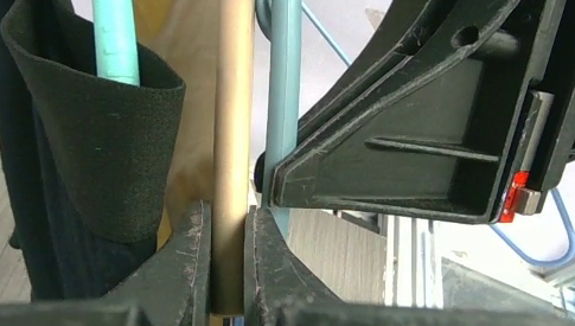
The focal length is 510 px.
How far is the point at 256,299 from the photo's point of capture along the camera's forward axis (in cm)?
8.0

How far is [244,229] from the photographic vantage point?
0.404 feet

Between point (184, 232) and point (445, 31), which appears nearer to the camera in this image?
point (184, 232)

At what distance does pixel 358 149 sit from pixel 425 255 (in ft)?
2.085

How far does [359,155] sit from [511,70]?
59mm

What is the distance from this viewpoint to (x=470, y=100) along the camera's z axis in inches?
7.28

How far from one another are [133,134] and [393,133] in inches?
3.30

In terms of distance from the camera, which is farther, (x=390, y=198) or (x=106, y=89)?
(x=390, y=198)

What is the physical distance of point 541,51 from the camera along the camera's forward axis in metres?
0.176

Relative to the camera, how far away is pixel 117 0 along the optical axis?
0.141 meters

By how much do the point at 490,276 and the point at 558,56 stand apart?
679 millimetres

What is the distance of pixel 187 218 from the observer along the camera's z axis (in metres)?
0.126

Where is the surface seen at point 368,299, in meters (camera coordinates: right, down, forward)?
(0.102, 0.176, 0.678)

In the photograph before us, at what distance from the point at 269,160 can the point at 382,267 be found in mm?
591

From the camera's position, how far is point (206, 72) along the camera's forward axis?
15.8 cm

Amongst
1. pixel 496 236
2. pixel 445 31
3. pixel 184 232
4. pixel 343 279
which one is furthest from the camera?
pixel 496 236

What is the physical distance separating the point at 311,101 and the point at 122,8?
538 millimetres

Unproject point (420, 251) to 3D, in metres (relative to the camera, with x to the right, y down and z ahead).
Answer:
(0.188, 0.128, 0.763)

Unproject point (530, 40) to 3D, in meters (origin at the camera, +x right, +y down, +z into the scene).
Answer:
(0.078, -0.040, 0.174)

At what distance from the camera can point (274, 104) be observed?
0.517ft

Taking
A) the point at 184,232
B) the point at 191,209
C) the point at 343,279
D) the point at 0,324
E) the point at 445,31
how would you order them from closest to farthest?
the point at 0,324
the point at 184,232
the point at 191,209
the point at 445,31
the point at 343,279

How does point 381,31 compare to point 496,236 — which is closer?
point 381,31

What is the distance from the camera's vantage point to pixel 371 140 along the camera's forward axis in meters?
0.169
